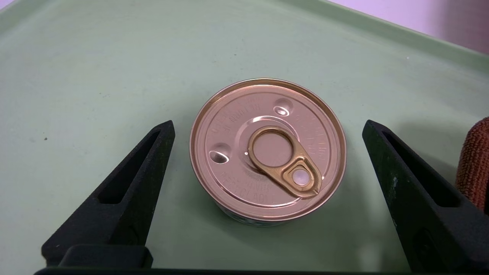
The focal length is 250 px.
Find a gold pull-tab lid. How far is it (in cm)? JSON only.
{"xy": [296, 176], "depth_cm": 10.1}
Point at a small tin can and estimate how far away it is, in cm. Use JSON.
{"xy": [269, 140], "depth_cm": 10.8}
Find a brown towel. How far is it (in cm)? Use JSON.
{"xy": [472, 171], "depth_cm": 9.4}
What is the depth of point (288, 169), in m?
0.102
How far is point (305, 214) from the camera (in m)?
0.093
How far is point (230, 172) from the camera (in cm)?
10.1
